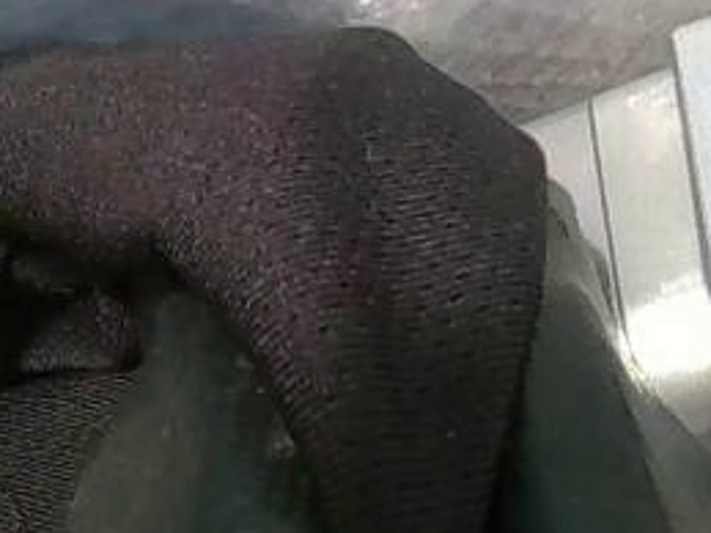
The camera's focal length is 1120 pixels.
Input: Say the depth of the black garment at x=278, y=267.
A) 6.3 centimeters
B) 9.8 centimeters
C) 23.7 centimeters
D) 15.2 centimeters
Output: A
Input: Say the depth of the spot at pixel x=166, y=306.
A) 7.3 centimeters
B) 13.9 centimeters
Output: A
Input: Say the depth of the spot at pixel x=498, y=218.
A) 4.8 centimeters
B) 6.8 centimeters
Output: B
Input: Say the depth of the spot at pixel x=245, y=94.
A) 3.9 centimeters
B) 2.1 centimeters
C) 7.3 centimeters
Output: C
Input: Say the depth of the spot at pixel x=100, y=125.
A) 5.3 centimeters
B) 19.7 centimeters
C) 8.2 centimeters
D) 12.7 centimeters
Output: C
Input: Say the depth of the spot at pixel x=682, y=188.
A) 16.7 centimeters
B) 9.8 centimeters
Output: B
